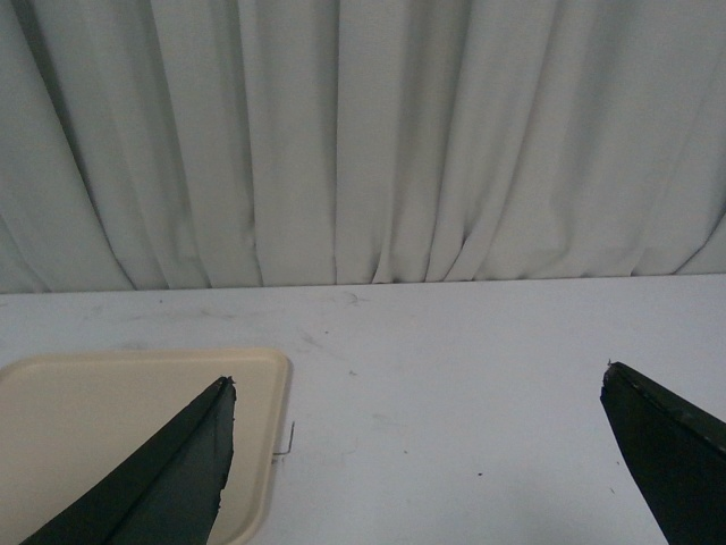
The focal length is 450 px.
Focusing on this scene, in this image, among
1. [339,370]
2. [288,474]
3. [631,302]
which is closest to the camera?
[288,474]

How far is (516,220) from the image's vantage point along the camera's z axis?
0.56 meters

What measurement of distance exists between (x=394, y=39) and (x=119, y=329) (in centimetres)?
44.7

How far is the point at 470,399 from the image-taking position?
43.9 centimetres

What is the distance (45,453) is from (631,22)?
0.67 meters

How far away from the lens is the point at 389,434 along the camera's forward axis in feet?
1.32

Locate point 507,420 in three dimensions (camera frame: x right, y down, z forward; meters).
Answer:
(0.133, 0.131, 0.414)

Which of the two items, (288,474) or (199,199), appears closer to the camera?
(288,474)

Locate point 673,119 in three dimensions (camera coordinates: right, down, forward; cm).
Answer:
(33.9, -17.3, 48.9)

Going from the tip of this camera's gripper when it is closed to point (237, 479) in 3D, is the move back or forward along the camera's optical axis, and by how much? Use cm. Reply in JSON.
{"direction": "forward", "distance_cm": 26.2}

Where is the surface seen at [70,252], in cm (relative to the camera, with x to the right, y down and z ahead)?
(-36.5, -3.2, 55.9)

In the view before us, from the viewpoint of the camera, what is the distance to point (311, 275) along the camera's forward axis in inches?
23.72

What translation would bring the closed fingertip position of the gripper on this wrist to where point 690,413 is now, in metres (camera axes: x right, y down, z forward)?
(0.050, 0.001, -0.022)

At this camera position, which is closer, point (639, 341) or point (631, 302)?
point (639, 341)

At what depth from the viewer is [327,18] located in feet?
1.39

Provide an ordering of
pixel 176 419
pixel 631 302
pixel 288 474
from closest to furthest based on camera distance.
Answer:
pixel 176 419, pixel 288 474, pixel 631 302

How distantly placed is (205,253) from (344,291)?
0.601 feet

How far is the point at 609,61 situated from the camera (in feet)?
1.51

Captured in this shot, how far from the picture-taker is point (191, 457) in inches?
3.08

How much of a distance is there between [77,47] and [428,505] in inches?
20.40

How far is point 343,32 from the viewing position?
0.42 metres

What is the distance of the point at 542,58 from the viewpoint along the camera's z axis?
0.44 meters

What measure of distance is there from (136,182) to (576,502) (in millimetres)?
518

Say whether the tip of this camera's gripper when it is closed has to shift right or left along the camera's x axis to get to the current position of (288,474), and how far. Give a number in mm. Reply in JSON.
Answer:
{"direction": "left", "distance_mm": 69}

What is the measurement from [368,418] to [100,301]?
404mm

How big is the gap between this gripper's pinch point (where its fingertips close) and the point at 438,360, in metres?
0.40
